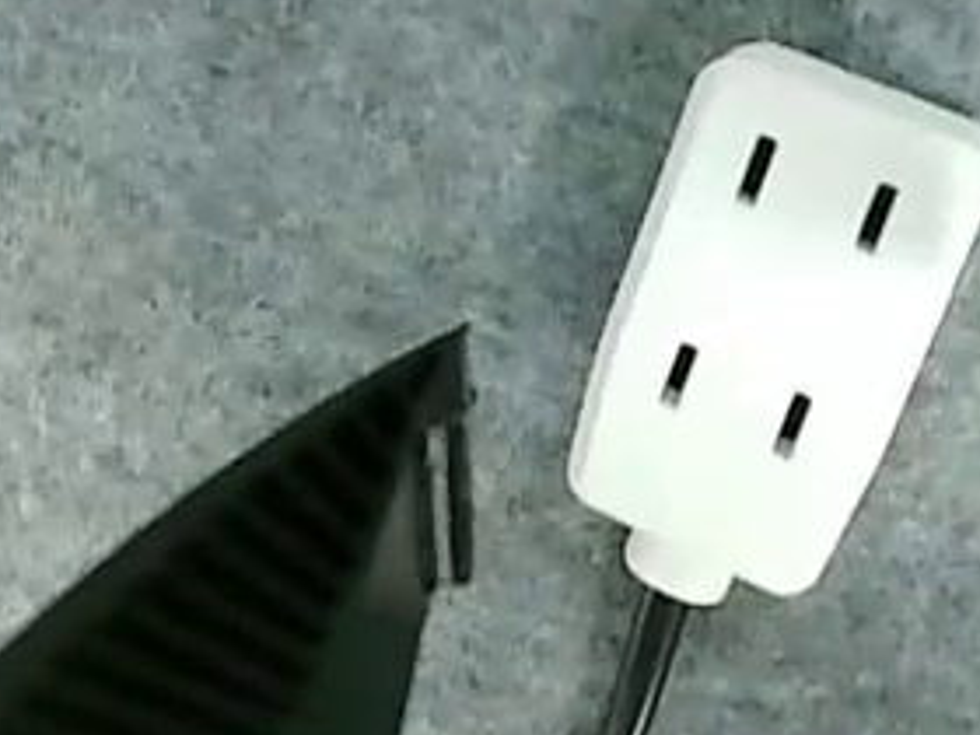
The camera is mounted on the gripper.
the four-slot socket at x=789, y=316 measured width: 3.2 centimetres
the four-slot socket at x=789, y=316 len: 6.1 centimetres
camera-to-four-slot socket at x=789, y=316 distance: 16.5 centimetres
